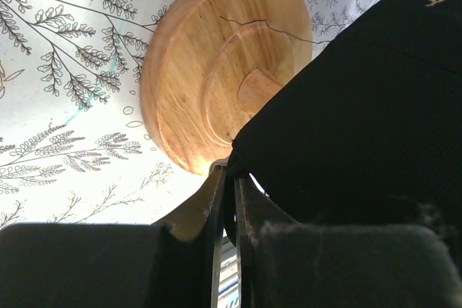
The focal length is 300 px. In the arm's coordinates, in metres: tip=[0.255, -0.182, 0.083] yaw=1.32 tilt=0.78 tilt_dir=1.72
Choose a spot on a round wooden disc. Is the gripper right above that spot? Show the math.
Round wooden disc: pixel (239, 22)
Where the gripper would land: (168, 126)
Offset right in the picture ~ 0.057 m
Offset up in the picture ~ 0.053 m
Picture right, in the arm's axes = (cos(yaw), sin(yaw)) = (cos(1.32), sin(1.32)) = (0.248, 0.969)
Picture up, in the arm's axes = (-sin(yaw), cos(yaw)) = (-0.969, 0.248)
Move = offset right * picture right + offset up * picture up = 0.057 * (0.248, 0.969) + 0.053 * (-0.969, 0.248) = (-0.037, 0.068) m
Target = tip + move = (0.255, -0.182) + (-0.037, 0.068) = (0.218, -0.114) m
Length of the move = sqrt((-0.037)**2 + 0.068**2) = 0.077 m
Lined up (within 0.02 m)? 0.077 >= 0.02, so no
